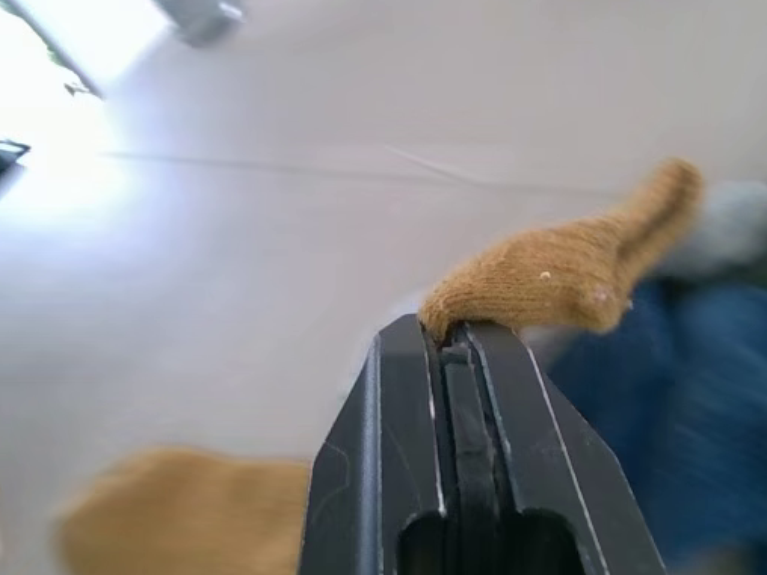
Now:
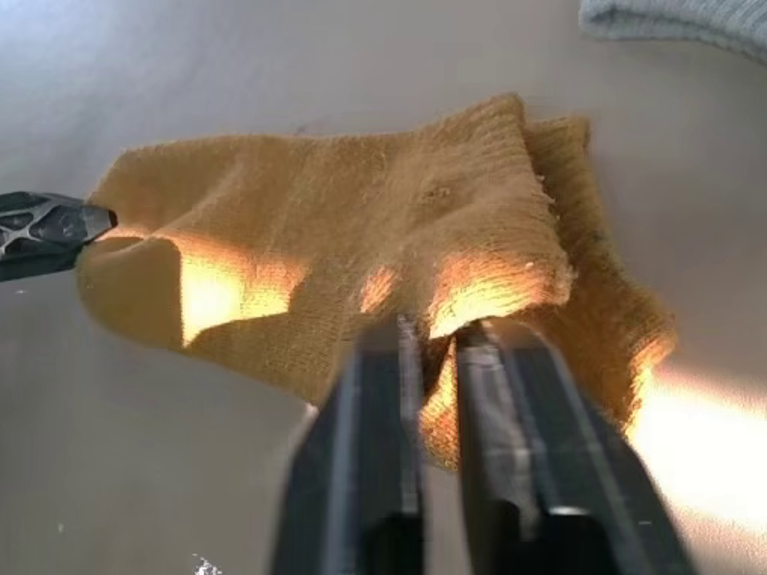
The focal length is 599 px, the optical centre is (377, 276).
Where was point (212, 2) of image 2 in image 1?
[141, 289]
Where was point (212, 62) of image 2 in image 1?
[129, 341]
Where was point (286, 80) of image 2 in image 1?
[174, 371]
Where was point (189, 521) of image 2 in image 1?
out of view
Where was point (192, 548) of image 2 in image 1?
out of view
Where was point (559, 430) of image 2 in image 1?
on the gripper
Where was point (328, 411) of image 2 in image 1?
on the gripper
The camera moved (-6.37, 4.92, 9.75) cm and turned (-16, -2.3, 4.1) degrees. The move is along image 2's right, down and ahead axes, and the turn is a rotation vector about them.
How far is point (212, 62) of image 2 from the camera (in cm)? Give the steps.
Same point in image 1: (129, 341)
Lens distortion: small
Corrected for the turn = (129, 341) rotated by (16, 2.3, -4.1) degrees = (155, 190)
Shift in y = 190 - 62 = 128 px
Pixels from centre = 190 - 276 = -86 px
Depth = (focal length * move down - pixels from centre * move ahead) / shift = (599 * 4.92 - (-86) * 9.75) / 128 = (2947.08 - (-838.5)) / 128 = 3785.58 / 128 = 29.6 cm
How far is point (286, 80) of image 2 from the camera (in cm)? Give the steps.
Same point in image 1: (174, 371)
Lens distortion: small
Corrected for the turn = (174, 371) rotated by (16, 2.3, -4.1) degrees = (203, 216)
Shift in y = 216 - 80 = 136 px
Pixels from centre = 216 - 276 = -60 px
Depth = (focal length * move down - pixels from centre * move ahead) / shift = (599 * 4.92 - (-60) * 9.75) / 136 = (2947.08 - (-585)) / 136 = 3532.08 / 136 = 26.0 cm
